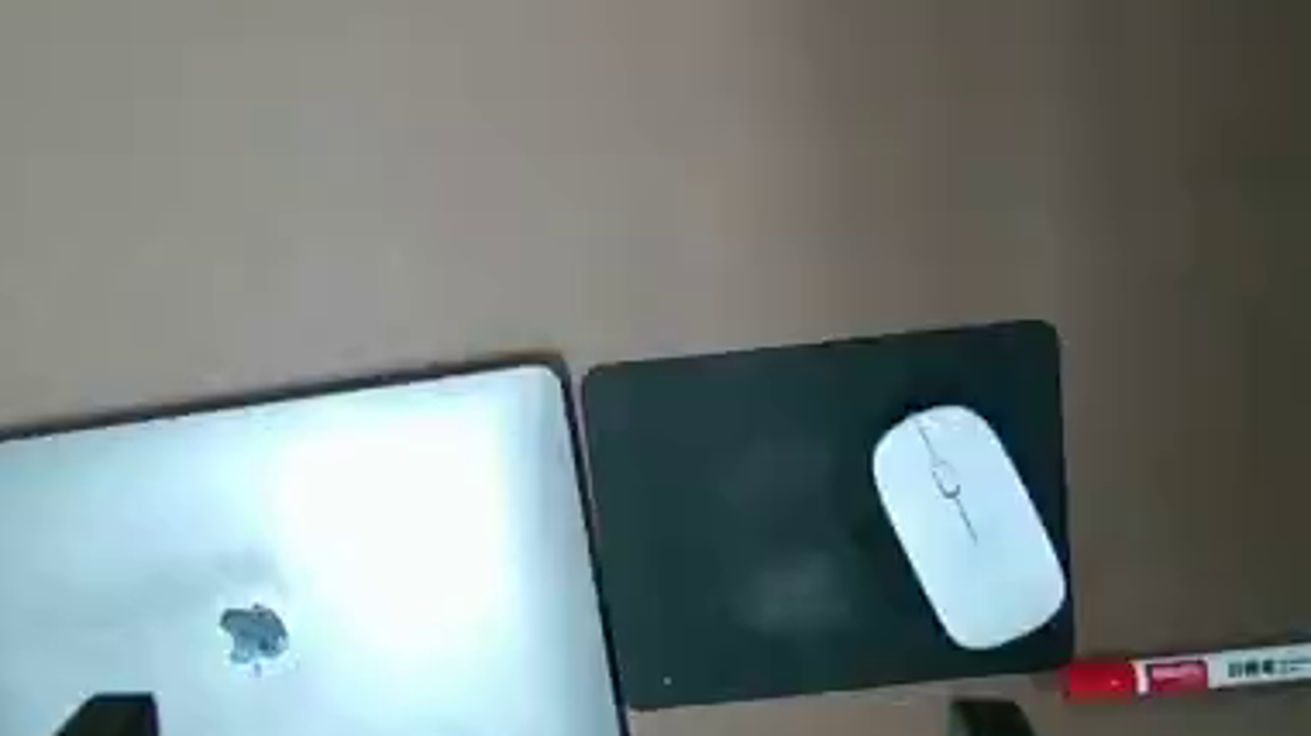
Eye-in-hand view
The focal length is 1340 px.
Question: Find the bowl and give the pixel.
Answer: I can't tell, because I don't see any bowl.

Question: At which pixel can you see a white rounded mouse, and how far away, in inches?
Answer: [968, 517], 22.3 inches

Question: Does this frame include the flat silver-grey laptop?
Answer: Yes.

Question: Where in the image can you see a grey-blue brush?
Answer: The camera can't see the grey-blue brush from here.

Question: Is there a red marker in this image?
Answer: Yes.

